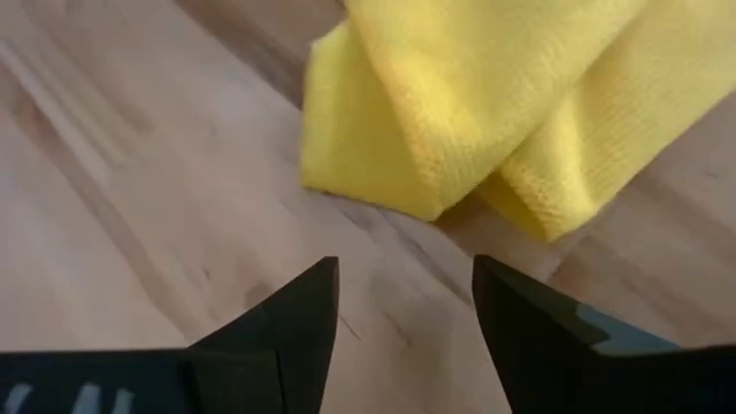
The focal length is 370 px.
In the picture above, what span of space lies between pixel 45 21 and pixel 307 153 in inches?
7.88

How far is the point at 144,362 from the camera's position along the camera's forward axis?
35mm

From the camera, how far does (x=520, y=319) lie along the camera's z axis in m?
0.08

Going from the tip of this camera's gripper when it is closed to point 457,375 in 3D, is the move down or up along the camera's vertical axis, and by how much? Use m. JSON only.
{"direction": "down", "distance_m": 0.034}

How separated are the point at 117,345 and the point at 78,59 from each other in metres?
0.15

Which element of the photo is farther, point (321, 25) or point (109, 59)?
point (109, 59)

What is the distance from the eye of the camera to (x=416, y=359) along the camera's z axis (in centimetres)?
12.2

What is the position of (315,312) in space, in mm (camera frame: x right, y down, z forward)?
(-12, 21, 78)

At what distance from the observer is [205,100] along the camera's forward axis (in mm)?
167

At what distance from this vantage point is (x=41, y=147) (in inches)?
7.46

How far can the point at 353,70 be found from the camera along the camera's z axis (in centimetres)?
11.9

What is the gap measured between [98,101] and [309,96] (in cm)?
13.1

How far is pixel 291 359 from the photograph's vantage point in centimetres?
6.4

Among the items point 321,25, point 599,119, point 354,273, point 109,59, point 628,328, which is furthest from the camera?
point 109,59

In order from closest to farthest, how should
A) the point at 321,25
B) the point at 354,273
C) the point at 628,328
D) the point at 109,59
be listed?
the point at 628,328 < the point at 354,273 < the point at 321,25 < the point at 109,59

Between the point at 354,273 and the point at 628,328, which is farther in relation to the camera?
the point at 354,273

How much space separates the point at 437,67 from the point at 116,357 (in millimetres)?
96

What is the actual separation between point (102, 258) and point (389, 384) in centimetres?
13.8

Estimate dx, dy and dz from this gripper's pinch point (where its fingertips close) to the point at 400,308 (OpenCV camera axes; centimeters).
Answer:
(-0.2, 1.5, 1.8)

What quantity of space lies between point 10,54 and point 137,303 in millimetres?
176

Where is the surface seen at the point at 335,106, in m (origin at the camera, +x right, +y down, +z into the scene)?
(-0.013, -0.034, 0.124)

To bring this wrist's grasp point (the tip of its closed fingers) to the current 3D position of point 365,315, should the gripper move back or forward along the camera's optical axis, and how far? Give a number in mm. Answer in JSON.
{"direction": "forward", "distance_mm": 20}

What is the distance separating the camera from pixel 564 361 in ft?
0.21

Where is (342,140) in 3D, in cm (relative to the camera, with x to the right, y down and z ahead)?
(-1.1, -2.3, 12.5)

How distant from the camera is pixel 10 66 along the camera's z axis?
21.0 centimetres

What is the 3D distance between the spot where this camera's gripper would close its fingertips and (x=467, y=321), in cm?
2.9
